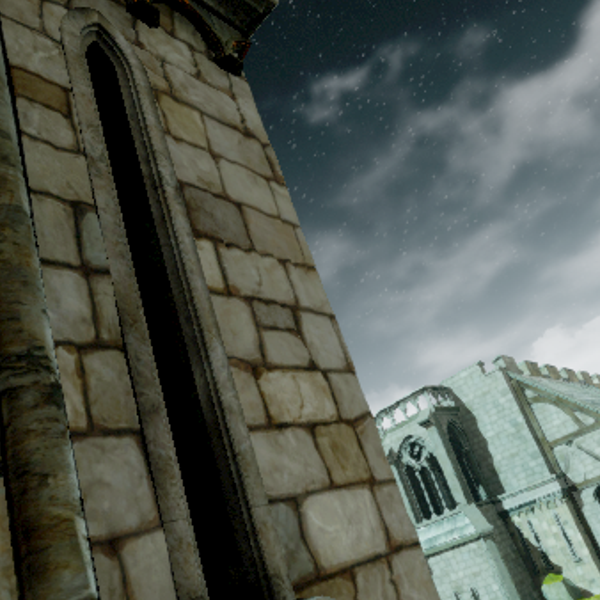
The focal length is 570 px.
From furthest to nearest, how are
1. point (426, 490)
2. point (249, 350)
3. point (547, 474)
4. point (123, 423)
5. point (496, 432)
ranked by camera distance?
point (426, 490), point (496, 432), point (547, 474), point (249, 350), point (123, 423)

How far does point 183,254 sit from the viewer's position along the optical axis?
2145 mm

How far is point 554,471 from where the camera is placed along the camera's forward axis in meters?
27.8

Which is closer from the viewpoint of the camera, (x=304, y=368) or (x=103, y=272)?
(x=103, y=272)

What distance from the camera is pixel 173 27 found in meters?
3.10

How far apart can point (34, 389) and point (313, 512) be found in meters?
1.21

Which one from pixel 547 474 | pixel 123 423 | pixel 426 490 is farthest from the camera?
pixel 426 490

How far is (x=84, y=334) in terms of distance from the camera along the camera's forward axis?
1.66m

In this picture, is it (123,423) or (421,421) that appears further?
(421,421)

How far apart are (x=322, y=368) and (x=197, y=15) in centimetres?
214

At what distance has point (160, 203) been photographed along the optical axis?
2262 millimetres

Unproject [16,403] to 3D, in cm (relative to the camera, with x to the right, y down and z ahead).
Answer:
(-44, 17, 91)

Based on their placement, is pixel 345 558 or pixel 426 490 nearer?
pixel 345 558

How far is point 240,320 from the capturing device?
2.18 metres

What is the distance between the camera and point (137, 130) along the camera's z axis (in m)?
2.45

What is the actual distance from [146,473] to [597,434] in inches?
1191

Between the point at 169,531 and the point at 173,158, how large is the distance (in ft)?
5.08

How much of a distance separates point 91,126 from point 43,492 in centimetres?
166

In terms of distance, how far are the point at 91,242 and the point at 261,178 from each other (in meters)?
1.22

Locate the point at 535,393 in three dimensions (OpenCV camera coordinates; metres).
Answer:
(12.62, 5.08, 29.35)

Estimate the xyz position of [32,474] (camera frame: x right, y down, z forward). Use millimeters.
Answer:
(-400, 268, 860)

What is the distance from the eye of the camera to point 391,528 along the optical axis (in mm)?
2107

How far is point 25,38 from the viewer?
2.22 meters
